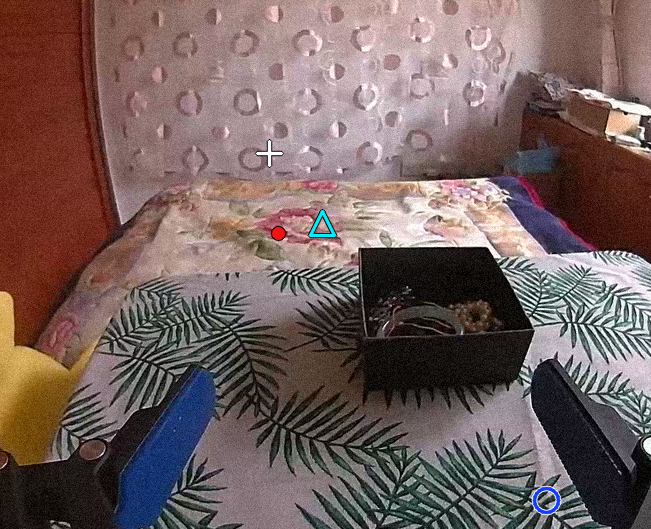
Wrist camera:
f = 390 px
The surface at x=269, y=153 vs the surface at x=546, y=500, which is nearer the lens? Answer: surface at x=546, y=500
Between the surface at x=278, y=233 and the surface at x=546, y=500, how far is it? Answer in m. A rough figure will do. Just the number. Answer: 1.03
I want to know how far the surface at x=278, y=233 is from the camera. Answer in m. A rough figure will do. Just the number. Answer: 1.16
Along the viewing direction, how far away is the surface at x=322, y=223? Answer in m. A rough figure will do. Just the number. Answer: 1.23
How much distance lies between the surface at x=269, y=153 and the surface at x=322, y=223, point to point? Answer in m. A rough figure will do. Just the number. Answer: 1.04
